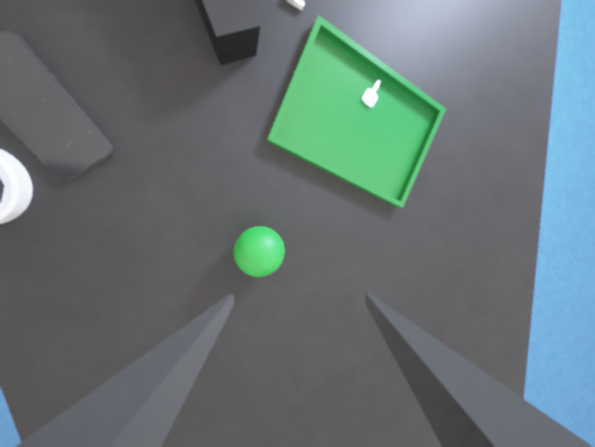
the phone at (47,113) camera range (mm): 247
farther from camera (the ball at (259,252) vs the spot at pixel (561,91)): spot at pixel (561,91)
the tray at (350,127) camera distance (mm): 343
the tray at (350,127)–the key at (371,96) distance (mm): 56
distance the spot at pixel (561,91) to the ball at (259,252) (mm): 2258
